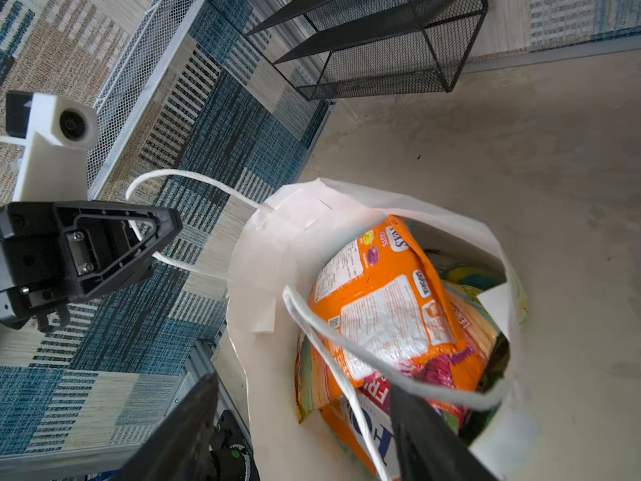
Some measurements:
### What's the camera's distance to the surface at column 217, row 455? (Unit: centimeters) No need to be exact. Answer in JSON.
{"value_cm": 47}

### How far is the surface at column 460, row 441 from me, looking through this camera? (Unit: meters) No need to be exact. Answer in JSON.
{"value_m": 0.07}

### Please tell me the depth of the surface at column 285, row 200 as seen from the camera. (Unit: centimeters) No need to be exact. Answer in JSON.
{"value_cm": 24}

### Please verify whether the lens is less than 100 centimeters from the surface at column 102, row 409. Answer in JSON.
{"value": true}

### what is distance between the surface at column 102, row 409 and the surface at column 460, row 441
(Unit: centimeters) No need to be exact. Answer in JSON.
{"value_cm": 82}

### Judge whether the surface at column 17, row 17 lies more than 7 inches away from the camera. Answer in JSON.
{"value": true}

